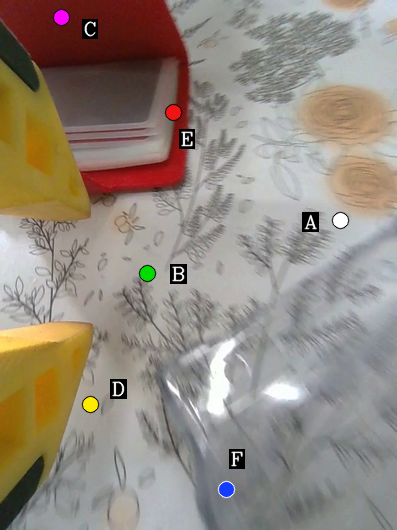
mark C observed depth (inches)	5
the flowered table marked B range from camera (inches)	5
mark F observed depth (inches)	3
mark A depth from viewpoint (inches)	5
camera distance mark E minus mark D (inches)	2
